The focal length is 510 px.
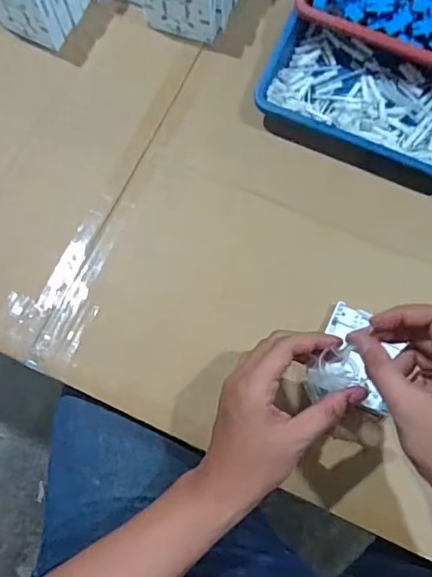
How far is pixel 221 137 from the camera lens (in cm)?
59.8

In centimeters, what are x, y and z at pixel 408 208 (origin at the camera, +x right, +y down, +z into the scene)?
(21.7, -9.0, 57.8)

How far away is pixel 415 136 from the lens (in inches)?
22.05

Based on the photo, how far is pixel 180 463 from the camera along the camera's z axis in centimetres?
47.3

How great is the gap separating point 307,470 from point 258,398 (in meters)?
0.13

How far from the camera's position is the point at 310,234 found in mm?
614

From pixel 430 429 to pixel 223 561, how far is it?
0.698 ft

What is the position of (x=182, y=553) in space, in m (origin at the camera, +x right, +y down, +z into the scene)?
(-0.024, 0.190, 0.361)

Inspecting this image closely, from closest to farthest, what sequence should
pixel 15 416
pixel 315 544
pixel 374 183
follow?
pixel 374 183, pixel 315 544, pixel 15 416

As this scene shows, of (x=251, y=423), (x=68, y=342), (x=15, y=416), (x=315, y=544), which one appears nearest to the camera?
(x=251, y=423)

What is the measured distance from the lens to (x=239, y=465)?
0.37m

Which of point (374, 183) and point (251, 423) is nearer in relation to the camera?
point (251, 423)

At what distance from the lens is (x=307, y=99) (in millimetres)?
583

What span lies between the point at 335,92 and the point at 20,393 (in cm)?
100.5

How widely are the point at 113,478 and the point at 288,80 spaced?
459mm

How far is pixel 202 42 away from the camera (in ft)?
2.07

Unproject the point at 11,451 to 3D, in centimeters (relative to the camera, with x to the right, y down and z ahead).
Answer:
(-48.2, 38.5, 119.9)

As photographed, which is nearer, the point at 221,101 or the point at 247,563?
the point at 247,563

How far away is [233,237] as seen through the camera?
0.61m

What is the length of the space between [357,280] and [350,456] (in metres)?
0.22

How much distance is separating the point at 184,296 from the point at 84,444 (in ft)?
0.66

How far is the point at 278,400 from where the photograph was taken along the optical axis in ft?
1.64
